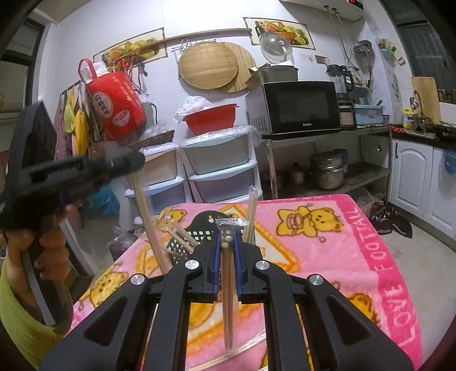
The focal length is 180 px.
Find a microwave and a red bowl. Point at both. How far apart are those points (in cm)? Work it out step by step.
Microwave: pixel (287, 108), depth ≈ 74.0 cm
Red bowl: pixel (219, 118), depth ≈ 78.2 cm
Gap in the image plane ≈ 32.8 cm
Depth gap = 78.2 - 74.0 = 4.2 cm
Distance = √(gap in the image plane² + depth gap²) = √(32.8² + 4.2²) = 33.1 cm
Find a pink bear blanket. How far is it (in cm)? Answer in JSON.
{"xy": [325, 236], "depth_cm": 41.2}
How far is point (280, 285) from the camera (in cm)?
6.5
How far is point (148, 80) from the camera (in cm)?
92.0
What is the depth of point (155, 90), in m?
0.953
